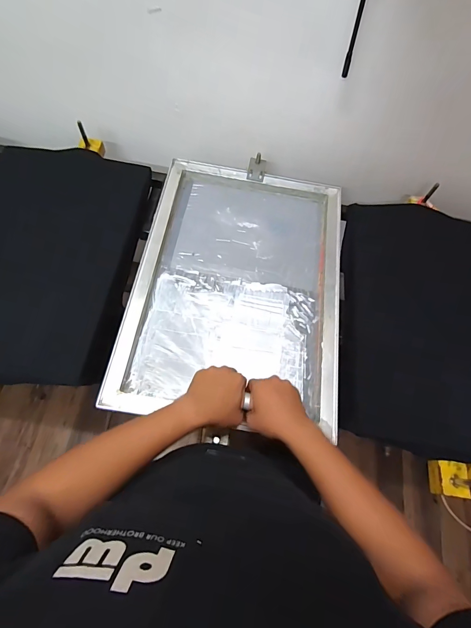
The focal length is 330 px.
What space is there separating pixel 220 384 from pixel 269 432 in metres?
0.107

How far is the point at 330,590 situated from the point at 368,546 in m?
0.166

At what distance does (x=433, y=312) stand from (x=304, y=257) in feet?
1.376

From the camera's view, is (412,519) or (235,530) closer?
(235,530)

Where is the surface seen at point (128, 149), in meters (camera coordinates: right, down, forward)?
(-0.350, -0.537, 1.081)

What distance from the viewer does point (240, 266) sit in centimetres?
80.2

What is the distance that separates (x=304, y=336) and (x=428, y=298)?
456 millimetres

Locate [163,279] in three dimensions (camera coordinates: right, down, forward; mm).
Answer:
(-166, -80, 770)

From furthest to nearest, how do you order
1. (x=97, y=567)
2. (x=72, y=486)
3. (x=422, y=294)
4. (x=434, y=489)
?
(x=422, y=294)
(x=434, y=489)
(x=72, y=486)
(x=97, y=567)

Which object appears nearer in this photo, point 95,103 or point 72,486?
point 72,486

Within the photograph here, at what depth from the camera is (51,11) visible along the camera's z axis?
842 mm

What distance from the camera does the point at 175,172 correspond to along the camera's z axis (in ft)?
2.863

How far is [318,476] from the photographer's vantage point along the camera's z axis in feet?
1.520

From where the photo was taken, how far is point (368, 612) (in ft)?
0.800

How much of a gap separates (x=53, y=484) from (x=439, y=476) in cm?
70.4

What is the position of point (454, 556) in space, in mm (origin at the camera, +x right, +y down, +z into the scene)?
(887, 984, 1344)

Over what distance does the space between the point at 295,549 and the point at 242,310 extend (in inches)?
20.60

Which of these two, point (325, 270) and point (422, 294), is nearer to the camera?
point (325, 270)

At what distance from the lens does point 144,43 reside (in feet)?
2.862

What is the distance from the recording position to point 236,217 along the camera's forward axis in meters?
0.871

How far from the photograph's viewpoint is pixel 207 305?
0.758 metres

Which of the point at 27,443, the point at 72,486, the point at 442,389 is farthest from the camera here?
the point at 27,443

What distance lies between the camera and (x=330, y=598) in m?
0.257
